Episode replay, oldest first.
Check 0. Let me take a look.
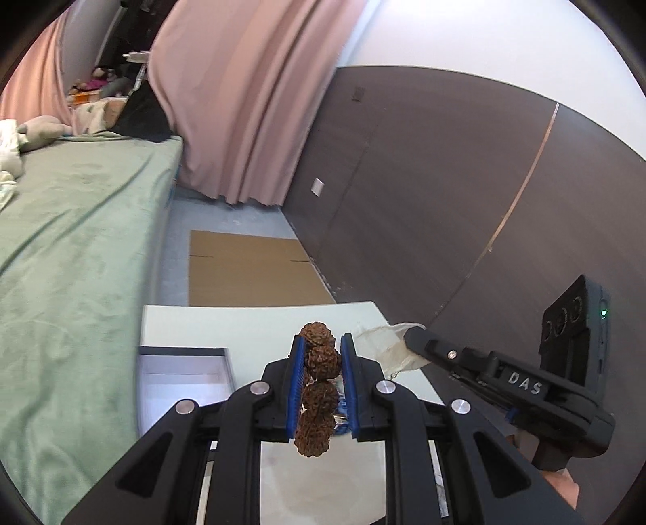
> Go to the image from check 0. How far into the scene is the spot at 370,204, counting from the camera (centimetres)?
103.6 cm
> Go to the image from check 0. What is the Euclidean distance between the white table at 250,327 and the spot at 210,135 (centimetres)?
138.3 cm
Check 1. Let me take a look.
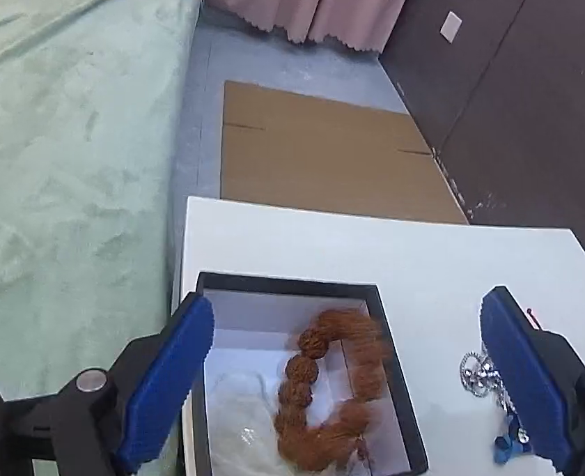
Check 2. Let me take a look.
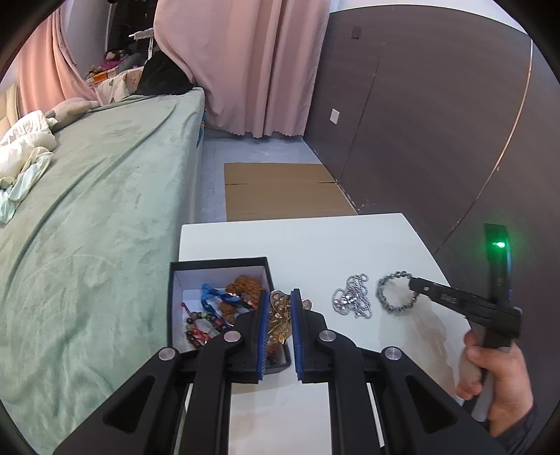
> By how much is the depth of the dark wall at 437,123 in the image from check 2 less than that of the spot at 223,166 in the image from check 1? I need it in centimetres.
50.1 cm
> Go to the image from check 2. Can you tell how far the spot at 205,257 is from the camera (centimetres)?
28.1 cm
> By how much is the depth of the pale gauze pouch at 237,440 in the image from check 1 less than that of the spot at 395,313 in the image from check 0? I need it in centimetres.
70.2 cm
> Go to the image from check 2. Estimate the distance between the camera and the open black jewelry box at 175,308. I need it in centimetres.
18.7 cm
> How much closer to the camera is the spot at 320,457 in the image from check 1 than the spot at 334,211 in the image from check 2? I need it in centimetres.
89.7 cm
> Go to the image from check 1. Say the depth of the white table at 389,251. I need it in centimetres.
35.5 cm
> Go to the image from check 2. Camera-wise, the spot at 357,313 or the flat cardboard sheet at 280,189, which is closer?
The spot at 357,313
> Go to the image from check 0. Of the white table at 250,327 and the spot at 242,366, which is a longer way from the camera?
The white table at 250,327
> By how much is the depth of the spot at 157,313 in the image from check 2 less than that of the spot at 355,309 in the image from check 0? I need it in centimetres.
26.9 cm
